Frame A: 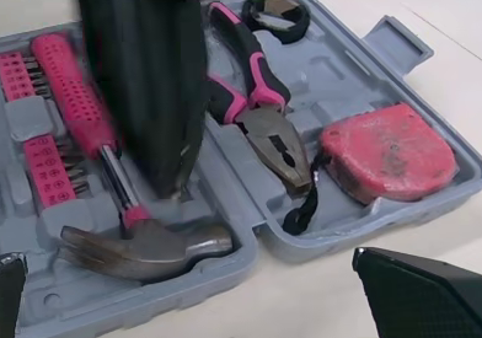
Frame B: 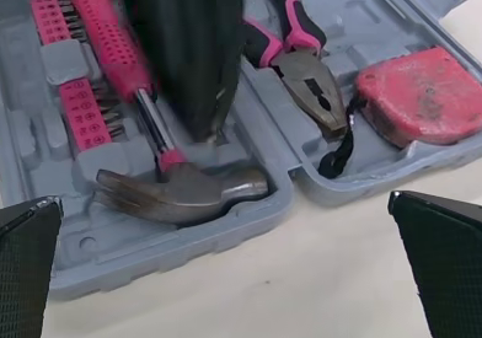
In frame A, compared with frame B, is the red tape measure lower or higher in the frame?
Lower.
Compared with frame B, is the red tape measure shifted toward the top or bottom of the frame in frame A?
Bottom.
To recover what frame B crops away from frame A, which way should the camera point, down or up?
Up.
